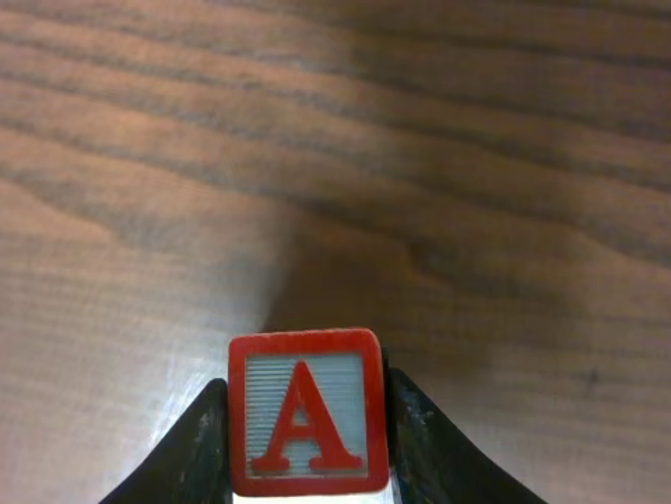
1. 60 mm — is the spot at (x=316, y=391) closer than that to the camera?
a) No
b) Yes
a)
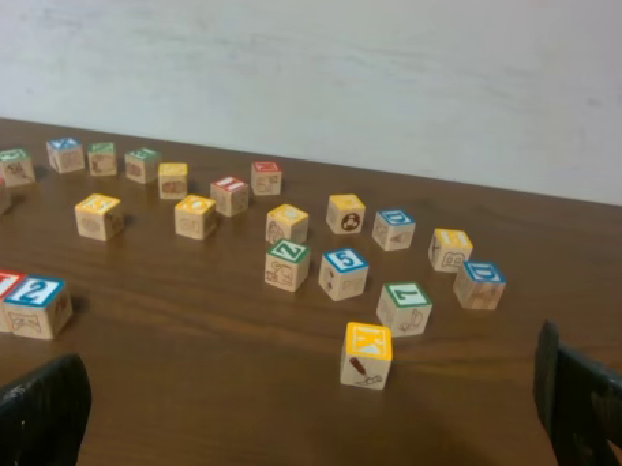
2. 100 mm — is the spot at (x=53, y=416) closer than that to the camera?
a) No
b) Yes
b)
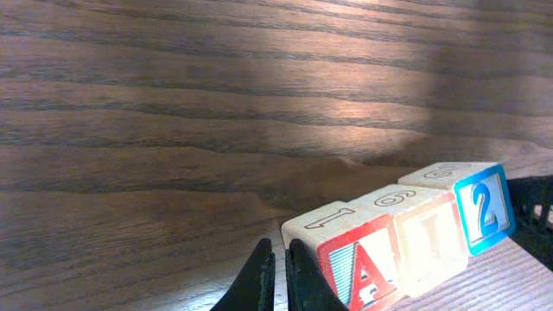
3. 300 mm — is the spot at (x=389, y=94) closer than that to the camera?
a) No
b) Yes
b)
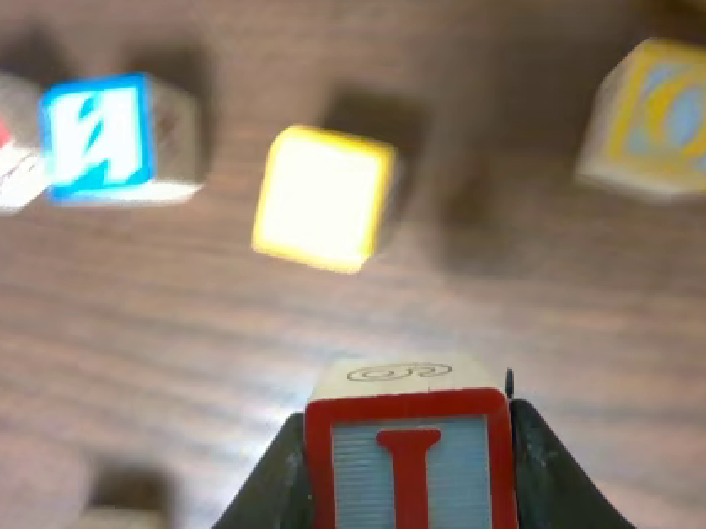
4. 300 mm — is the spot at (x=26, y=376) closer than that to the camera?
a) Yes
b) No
a)
